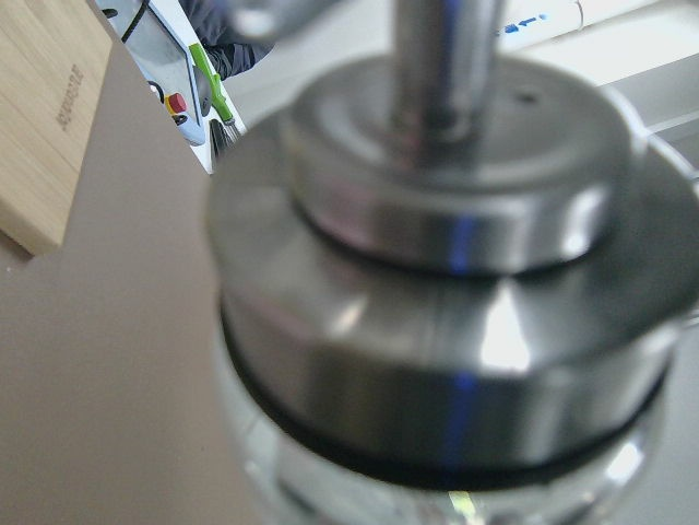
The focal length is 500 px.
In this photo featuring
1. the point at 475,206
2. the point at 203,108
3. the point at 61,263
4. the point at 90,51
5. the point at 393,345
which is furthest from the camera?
the point at 203,108

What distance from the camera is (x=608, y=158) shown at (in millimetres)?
253

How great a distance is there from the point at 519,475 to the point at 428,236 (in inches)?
4.21

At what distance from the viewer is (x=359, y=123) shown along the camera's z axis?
249 mm

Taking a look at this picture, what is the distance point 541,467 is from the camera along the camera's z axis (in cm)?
21.7

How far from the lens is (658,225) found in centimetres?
25.8

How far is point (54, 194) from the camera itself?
29.3 centimetres

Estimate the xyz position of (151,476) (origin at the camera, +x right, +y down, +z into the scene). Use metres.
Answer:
(-0.129, 0.140, 0.327)

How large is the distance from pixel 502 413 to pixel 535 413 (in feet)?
0.057

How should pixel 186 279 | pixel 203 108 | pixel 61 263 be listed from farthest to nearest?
1. pixel 203 108
2. pixel 186 279
3. pixel 61 263

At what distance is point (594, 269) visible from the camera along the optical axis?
232 millimetres

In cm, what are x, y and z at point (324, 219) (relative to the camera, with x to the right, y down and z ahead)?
(-1.2, -1.9, 22.9)

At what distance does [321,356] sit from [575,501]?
173mm

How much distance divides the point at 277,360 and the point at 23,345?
0.146m

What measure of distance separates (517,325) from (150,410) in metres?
0.265

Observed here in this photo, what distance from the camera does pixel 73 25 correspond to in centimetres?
37.4

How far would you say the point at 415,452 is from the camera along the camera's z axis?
0.634ft

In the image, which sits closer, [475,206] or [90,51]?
[475,206]

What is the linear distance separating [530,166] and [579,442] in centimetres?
12.7

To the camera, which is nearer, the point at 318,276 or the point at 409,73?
the point at 318,276

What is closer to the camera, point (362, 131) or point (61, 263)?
point (362, 131)

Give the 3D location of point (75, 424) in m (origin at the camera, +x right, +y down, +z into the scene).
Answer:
(-0.151, 0.090, 0.276)

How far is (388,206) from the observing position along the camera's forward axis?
21.5 cm
